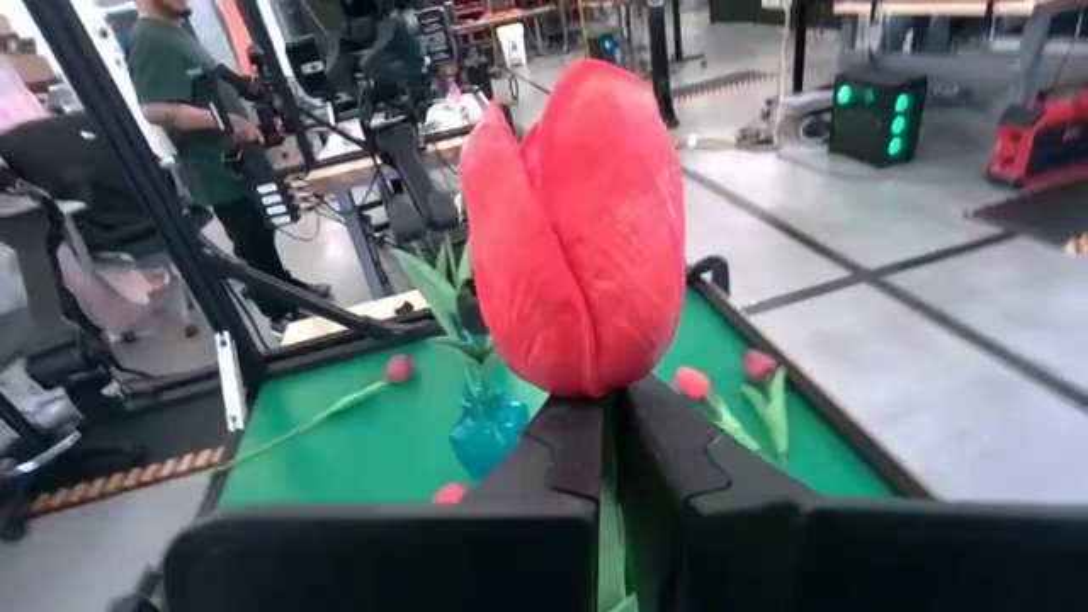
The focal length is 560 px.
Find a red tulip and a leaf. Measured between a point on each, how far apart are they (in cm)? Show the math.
Red tulip: at (572, 189), depth ≈ 8.8 cm
Leaf: at (432, 286), depth ≈ 55.1 cm
Gap across the image ≈ 11.3 cm
Depth gap = 55.1 − 8.8 = 46.3 cm
Straight-line distance = √(gap across the image² + depth gap²) = √(11.3² + 46.3²) = 47.7 cm
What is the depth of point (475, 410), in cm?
57.7
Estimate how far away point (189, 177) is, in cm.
213.9
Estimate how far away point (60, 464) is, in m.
2.179
